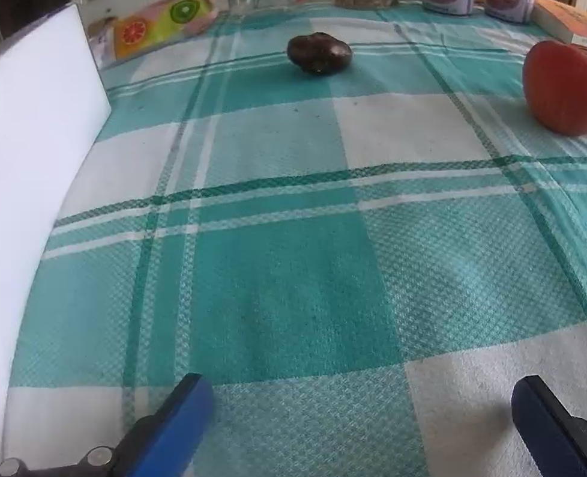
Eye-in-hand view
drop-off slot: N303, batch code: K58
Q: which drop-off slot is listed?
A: N303
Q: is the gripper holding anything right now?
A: No, there's nothing between its fingers.
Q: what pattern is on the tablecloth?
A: green and white plaid
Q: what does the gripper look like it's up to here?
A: It seems to be reaching over a table to pick up one of the items on it.
Q: What is the distance between the camera and the red apple near (571, 89), in centimeters?
A: roughly 16.2 centimetres
Q: Of the two, the fruit-print pack near (165, 20) and the dark brown fruit near (320, 53), which is closest to the camera?
A: the dark brown fruit
